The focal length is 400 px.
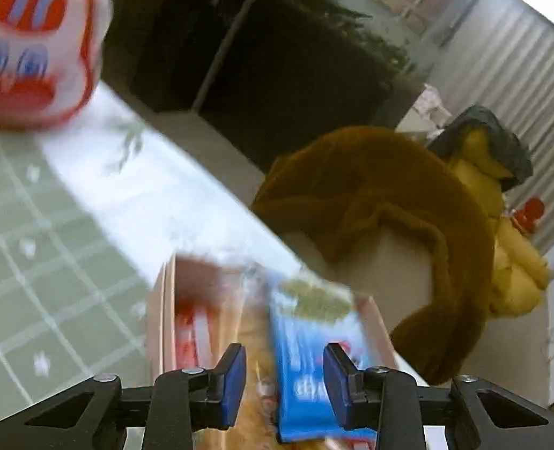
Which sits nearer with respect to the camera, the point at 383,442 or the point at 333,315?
the point at 383,442

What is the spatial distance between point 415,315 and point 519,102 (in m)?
4.402

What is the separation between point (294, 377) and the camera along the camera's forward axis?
10.07 inches

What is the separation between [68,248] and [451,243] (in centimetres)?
59.9

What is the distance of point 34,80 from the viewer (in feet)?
1.222

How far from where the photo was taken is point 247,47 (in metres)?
2.183

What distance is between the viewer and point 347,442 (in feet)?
0.801

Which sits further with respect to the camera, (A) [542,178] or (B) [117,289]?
(A) [542,178]

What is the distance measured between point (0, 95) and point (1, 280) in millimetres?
233

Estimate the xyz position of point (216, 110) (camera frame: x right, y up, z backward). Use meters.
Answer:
(-0.379, 0.722, -2.431)

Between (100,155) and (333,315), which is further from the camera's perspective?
(100,155)

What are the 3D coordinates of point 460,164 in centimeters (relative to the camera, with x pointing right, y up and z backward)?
(95.0, 32.8, -191.5)

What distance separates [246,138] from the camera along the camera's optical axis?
2355 mm

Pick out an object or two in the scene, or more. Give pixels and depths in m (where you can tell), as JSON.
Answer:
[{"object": "pink snack box", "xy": [167, 309], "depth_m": 0.265}, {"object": "blue packet", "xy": [309, 357], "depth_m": 0.275}, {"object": "long orange snack", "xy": [247, 416]}, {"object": "red packet", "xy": [187, 331], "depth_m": 0.296}]

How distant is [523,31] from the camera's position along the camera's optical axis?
356.0 centimetres

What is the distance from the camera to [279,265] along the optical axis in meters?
0.450

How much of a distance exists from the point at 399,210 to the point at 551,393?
248.4 cm

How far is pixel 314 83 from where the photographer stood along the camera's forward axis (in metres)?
2.021
